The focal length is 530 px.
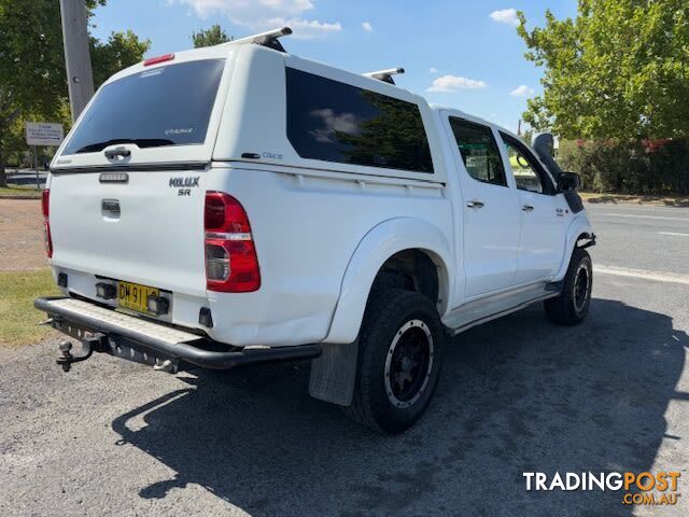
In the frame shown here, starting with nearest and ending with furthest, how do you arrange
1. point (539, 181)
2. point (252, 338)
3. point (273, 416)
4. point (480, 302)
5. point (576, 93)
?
point (252, 338) < point (273, 416) < point (480, 302) < point (539, 181) < point (576, 93)

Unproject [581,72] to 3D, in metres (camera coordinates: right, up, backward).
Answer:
(10.12, 7.91, -22.53)

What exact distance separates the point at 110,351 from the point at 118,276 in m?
0.41

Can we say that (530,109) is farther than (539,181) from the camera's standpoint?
Yes

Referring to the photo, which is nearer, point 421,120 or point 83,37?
point 421,120

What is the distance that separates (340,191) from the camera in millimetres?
2795

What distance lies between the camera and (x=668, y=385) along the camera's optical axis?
4035 millimetres

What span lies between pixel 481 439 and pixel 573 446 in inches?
20.8

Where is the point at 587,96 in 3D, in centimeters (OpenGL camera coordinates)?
(1011, 675, -2202)

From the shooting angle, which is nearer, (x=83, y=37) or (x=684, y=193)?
(x=83, y=37)

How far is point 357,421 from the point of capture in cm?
310

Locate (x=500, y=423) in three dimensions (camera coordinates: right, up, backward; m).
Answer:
(1.00, -1.07, -3.41)

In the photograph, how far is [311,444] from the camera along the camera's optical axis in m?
3.13

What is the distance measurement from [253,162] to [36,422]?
2295mm

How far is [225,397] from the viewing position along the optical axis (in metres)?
3.70

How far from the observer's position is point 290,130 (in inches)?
103

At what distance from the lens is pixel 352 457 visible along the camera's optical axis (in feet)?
9.85

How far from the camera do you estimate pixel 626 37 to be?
2081cm

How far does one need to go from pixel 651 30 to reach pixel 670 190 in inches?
358

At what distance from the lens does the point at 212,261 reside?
2416 millimetres

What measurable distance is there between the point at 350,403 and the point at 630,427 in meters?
1.87

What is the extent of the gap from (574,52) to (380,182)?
24.4m

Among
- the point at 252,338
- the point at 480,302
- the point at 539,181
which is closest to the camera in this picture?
the point at 252,338
